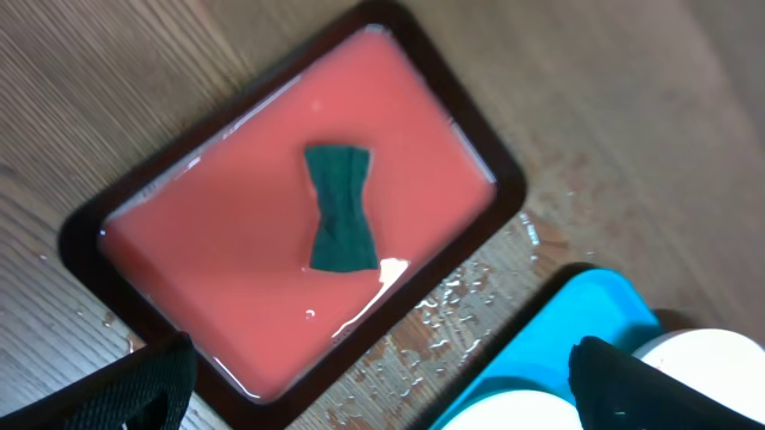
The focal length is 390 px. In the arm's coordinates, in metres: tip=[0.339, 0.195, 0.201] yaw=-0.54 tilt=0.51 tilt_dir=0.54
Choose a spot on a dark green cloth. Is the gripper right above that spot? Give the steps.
Dark green cloth: pixel (343, 255)
Where the gripper would land: (313, 259)
Offset right in the picture: about 0.021 m
Offset up in the picture: about 0.004 m
Picture right, in the arm's axes = (cos(yaw), sin(yaw)) = (cos(-0.54), sin(-0.54)) = (0.858, -0.514)
Picture up, in the arm's axes = (-sin(yaw), cos(yaw)) = (0.514, 0.858)
Move = offset right * picture right + offset up * picture up = 0.021 * (0.858, -0.514) + 0.004 * (0.514, 0.858) = (0.020, -0.007) m
New position = tip + move = (0.339, 0.195) + (0.020, -0.007) = (0.359, 0.188) m
Distance to move = sqrt(0.020^2 + (-0.007)^2) = 0.021 m
Lined up (within 0.02 m)? 0.021 >= 0.02, so no
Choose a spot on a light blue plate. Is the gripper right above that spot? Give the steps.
Light blue plate: pixel (595, 308)
Where the gripper would land: (313, 259)
Offset right in the picture: about 0.258 m
Offset up in the picture: about -0.052 m
Picture right, in the arm's axes = (cos(yaw), sin(yaw)) = (cos(-0.54), sin(-0.54)) = (0.858, -0.514)
Picture up, in the arm's axes = (-sin(yaw), cos(yaw)) = (0.514, 0.858)
Move = offset right * picture right + offset up * picture up = 0.258 * (0.858, -0.514) + (-0.052) * (0.514, 0.858) = (0.195, -0.177) m
New position = tip + move = (0.339, 0.195) + (0.195, -0.177) = (0.534, 0.018) m
Distance to move = sqrt(0.195^2 + (-0.177)^2) = 0.263 m
Lined up (within 0.02 m)? 0.263 >= 0.02, so no
